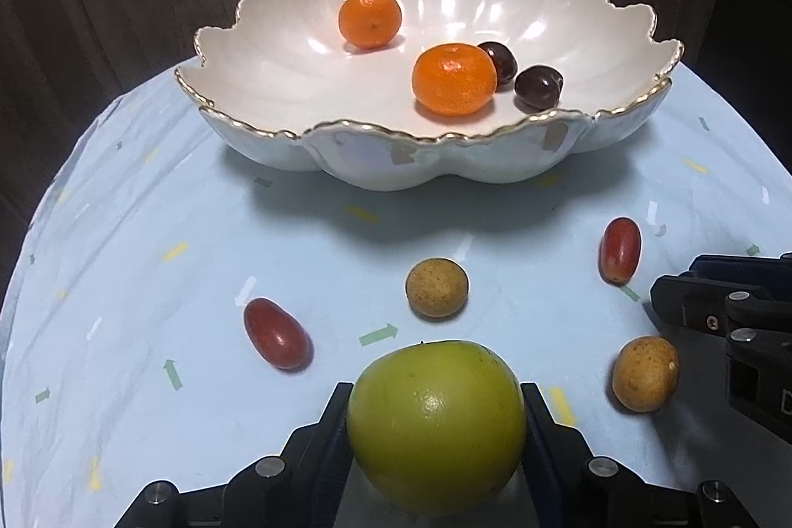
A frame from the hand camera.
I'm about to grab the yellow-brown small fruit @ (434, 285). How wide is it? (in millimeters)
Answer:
Approximately 23 millimeters.
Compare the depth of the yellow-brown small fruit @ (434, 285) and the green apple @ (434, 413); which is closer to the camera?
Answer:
The green apple.
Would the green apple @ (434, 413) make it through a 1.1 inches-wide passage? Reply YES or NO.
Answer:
NO.
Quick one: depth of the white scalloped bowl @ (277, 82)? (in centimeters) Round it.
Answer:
Approximately 22 centimeters.
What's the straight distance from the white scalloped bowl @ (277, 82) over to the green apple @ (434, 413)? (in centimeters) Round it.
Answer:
Approximately 24 centimeters.
